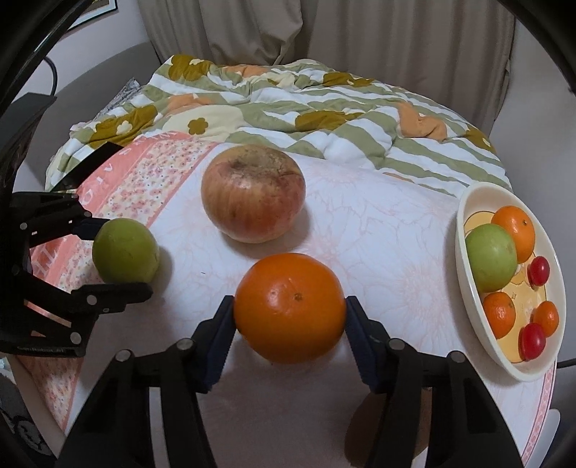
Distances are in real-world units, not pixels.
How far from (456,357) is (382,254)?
10.7 centimetres

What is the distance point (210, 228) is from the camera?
0.177 m

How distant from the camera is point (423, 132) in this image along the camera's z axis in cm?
55.6

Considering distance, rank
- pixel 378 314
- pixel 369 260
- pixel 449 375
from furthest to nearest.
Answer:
pixel 369 260 → pixel 378 314 → pixel 449 375

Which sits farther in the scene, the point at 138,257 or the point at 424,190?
the point at 424,190

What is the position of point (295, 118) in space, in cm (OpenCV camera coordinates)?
(2.1, -37.0, 56.7)

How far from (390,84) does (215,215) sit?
1.315 metres

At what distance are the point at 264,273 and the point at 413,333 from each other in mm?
111

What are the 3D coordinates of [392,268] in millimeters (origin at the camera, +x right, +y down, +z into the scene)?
(78, 17, 153)

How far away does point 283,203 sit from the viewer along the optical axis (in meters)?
0.127

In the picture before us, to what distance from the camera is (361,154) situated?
1.500ft

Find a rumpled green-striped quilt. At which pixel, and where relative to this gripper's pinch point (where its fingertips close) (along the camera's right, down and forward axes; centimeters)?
(324, 108), offset (11.8, -49.0, 49.3)

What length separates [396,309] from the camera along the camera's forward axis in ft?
0.450

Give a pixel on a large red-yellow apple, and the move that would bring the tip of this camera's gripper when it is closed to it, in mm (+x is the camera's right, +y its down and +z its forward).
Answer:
(252, 194), offset (-21, -65, -11)

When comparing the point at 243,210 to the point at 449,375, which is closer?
the point at 449,375

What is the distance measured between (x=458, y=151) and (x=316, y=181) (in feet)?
2.185

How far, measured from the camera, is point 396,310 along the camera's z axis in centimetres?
13.7

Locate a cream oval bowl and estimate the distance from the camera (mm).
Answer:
(460, 248), 121 mm

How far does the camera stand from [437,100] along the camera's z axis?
2.744ft

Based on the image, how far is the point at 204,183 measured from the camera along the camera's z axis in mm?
130
